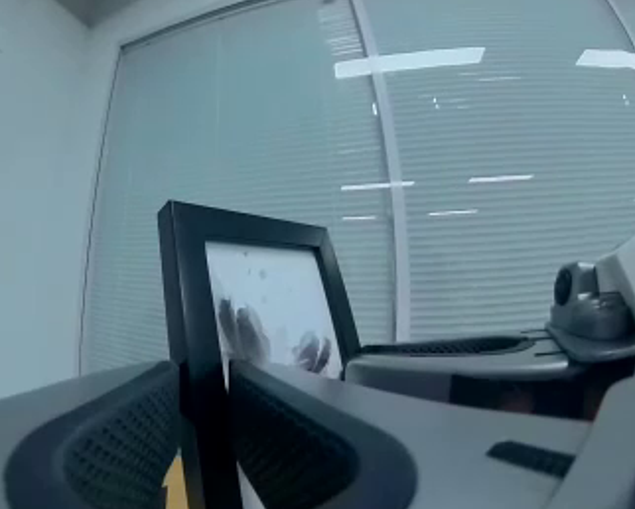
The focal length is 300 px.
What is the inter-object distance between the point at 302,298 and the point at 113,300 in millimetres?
1208

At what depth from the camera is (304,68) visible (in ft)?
3.552

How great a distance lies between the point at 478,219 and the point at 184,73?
1.332 m

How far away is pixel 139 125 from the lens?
1.127 metres

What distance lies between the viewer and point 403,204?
3.268ft

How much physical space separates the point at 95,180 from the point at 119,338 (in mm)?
754

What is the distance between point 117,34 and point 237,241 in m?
1.989

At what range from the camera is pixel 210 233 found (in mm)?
137

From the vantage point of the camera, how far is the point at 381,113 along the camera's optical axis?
3.380 ft

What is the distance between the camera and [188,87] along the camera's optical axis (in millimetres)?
1124

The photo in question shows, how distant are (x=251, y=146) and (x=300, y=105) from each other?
24.8 cm

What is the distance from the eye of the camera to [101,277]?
3.458 feet

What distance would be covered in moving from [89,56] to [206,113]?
106.8cm

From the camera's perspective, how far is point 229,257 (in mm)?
142

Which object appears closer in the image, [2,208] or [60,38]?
[2,208]

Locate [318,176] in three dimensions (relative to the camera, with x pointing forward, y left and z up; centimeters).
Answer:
(103.2, -1.0, 26.6)

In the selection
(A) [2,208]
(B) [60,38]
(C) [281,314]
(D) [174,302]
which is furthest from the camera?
(B) [60,38]

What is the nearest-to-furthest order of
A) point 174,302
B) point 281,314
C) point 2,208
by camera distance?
point 174,302
point 281,314
point 2,208

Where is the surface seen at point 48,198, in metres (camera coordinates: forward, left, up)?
(1.030, 1.278, 0.253)

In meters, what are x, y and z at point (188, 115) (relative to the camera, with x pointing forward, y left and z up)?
(1.105, 0.524, 0.602)

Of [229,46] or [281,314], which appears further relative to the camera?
[229,46]

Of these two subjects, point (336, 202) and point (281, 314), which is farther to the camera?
point (336, 202)

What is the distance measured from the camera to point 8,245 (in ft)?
2.706
